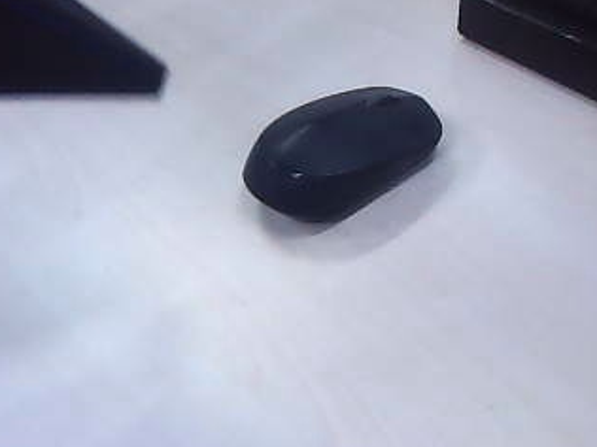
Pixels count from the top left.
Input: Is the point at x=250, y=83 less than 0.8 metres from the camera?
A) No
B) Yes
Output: B
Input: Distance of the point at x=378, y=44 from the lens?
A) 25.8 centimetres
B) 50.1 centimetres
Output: B
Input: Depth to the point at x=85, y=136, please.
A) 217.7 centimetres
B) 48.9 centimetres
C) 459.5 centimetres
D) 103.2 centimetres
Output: B
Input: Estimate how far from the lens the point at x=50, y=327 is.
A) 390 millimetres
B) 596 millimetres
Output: A
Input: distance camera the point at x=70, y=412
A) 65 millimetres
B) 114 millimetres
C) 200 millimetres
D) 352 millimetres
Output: D
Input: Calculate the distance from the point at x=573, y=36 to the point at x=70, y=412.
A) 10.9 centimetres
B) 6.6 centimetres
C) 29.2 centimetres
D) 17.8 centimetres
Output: C
